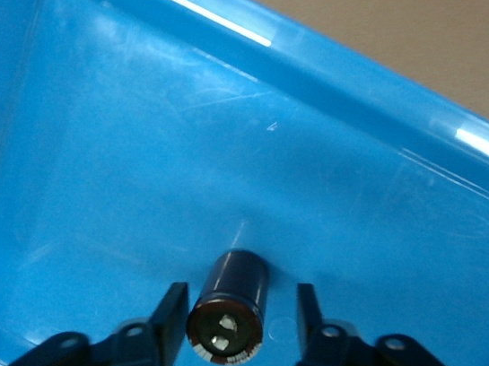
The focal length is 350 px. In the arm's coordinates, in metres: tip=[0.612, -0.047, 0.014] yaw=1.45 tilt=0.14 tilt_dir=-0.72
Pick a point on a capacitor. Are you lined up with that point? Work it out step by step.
Capacitor: at (232, 295)
Where the gripper would land: (241, 313)
Offset right in the image ≈ 0.001 m
Offset up in the image ≈ 0.023 m
Image right, in the arm's axes = (cos(yaw), sin(yaw)) = (cos(1.45), sin(1.45)) = (0.121, 0.993)
Image up, in the arm's axes = (-sin(yaw), cos(yaw)) = (-0.993, 0.121)
Move = offset right × image right + offset up × image up = 0.001 × (0.121, 0.993) + 0.023 × (-0.993, 0.121) = (-0.023, 0.004) m
Goal = tip + move = (0.612, -0.047) + (-0.023, 0.004) = (0.589, -0.043) m
Length of the move = √((-0.023)² + 0.004²) = 0.023 m
Lined up (within 0.02 m)? 0.023 ≥ 0.02, so no
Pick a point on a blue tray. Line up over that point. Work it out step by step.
Blue tray: at (108, 143)
Where the gripper would land: (241, 313)
Offset right in the image ≈ -0.065 m
Offset up in the image ≈ 0.080 m
Image right, in the arm's axes = (cos(yaw), sin(yaw)) = (cos(1.45), sin(1.45)) = (0.121, 0.993)
Image up, in the arm's axes = (-sin(yaw), cos(yaw)) = (-0.993, 0.121)
Move = offset right × image right + offset up × image up = -0.065 × (0.121, 0.993) + 0.080 × (-0.993, 0.121) = (-0.087, -0.055) m
Goal = tip + move = (0.612, -0.047) + (-0.087, -0.055) = (0.525, -0.102) m
Length of the move = √((-0.087)² + (-0.055)²) = 0.103 m
Already lined up (within 0.02 m)? 0.103 ≥ 0.02, so no
